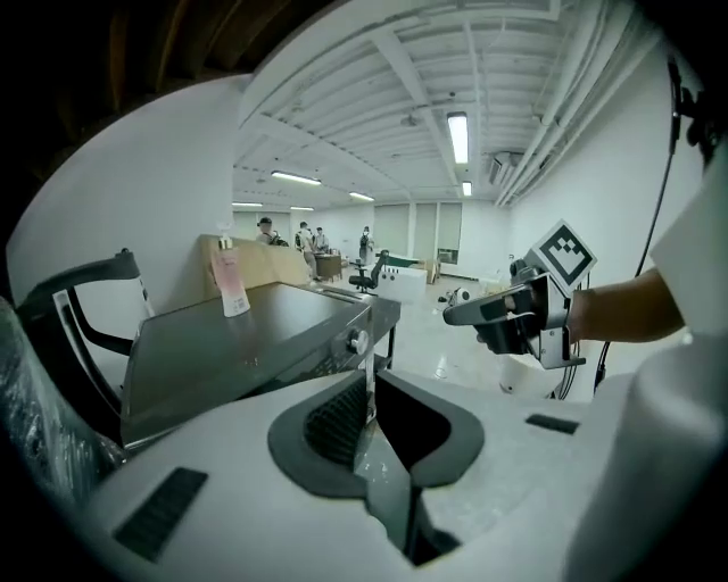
the pink bottle at (230, 279) distance from pixel (377, 219) = 18 feet
distance from camera to pixel (443, 321) = 9 feet
pixel (250, 277) vs the pink bottle at (230, 279) nearer = The pink bottle at (230, 279)
nearer the camera, pixel (308, 240) or pixel (408, 175) = Pixel (408, 175)
pixel (377, 219) depth (from camera) = 17 feet
camera-to-pixel (509, 252) distance = 13 feet
viewer distance to pixel (365, 134) = 7 feet
